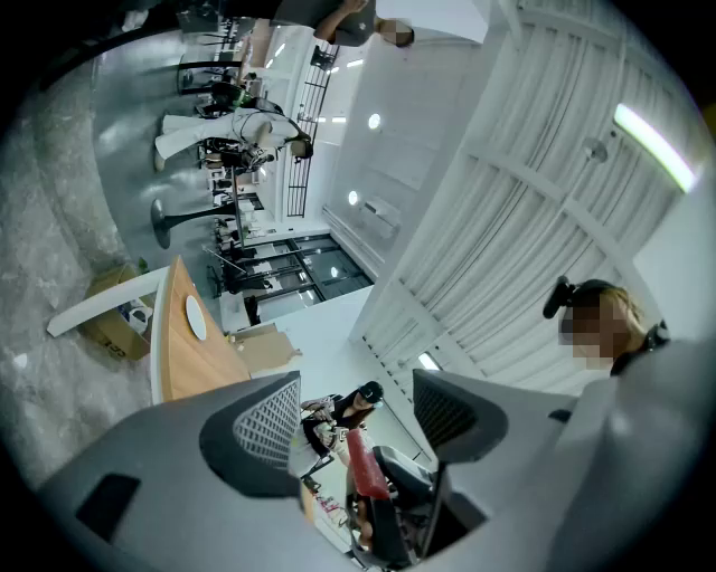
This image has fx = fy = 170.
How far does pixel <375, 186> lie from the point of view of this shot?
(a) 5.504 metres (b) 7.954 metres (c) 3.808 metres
(a)
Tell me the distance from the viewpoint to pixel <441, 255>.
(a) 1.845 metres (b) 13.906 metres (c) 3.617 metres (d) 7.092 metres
(a)
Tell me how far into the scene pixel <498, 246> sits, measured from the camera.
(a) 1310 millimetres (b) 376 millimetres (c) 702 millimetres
(a)
